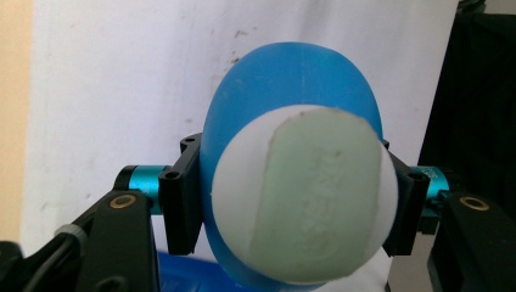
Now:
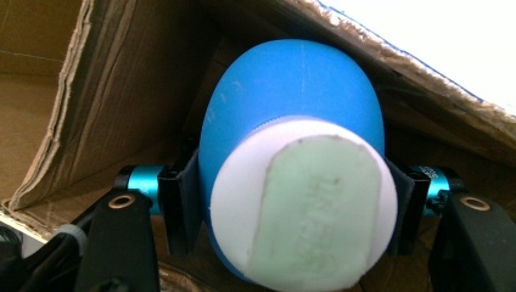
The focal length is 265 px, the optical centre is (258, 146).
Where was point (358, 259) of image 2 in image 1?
moved
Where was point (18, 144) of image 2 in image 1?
out of view
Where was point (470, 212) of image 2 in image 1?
on the gripper
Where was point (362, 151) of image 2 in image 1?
moved
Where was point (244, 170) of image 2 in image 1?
moved
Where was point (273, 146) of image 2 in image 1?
moved
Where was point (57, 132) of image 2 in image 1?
moved
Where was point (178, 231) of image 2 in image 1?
on the gripper
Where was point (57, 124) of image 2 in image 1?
moved
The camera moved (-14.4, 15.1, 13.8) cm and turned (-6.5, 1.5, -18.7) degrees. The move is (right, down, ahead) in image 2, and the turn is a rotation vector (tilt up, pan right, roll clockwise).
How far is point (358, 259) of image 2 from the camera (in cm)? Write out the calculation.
In image 1: it moved, so can't triangulate
Depth ~ 6.2 cm
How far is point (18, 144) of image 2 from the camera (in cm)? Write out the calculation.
In image 1: out of view, so can't triangulate
Depth ~ 11.2 cm
